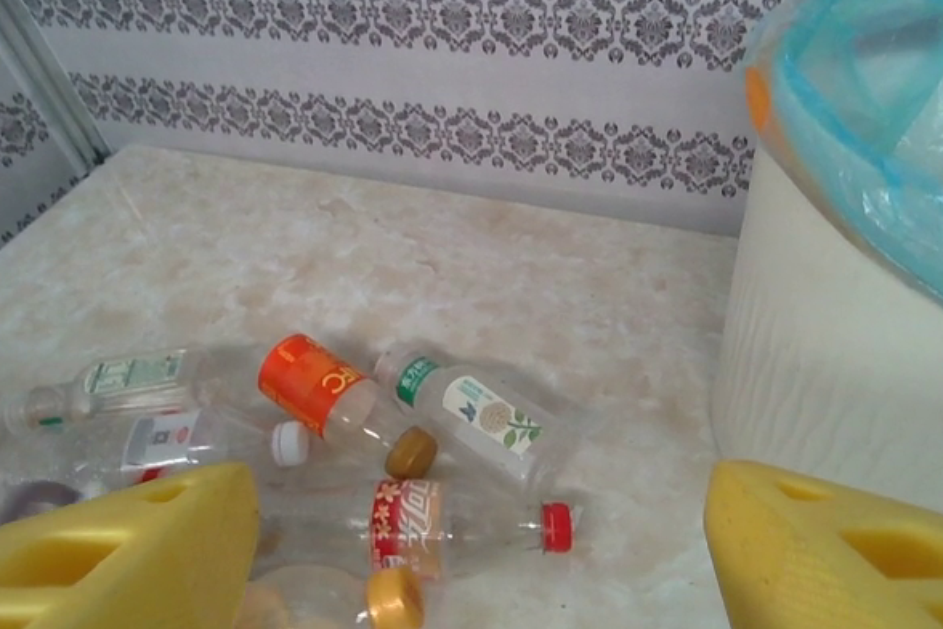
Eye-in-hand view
Relative to the gripper's fingertips, which is closer, the white-and-green label seen at (x=477, y=416) or the teal bag seen at (x=908, y=105)?
the white-and-green label
Which item is farther from the fingertips of the robot's gripper, the orange-labelled bottle seen at (x=307, y=381) or the red cap seen at (x=557, y=528)?
the orange-labelled bottle
